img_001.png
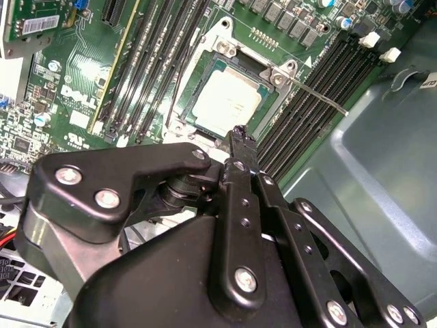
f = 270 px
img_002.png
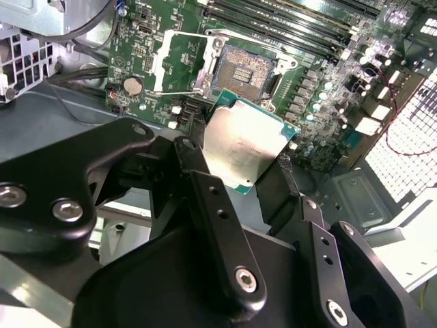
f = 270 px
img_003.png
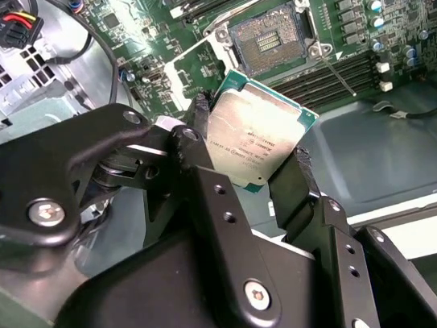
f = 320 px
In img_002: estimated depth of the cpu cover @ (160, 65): 0.245 m.
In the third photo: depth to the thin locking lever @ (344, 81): 0.302 m.
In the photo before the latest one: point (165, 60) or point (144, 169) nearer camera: Point (144, 169).
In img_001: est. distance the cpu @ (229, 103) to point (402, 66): 0.126 m.
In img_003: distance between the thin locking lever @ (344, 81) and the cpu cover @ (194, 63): 0.145 m.
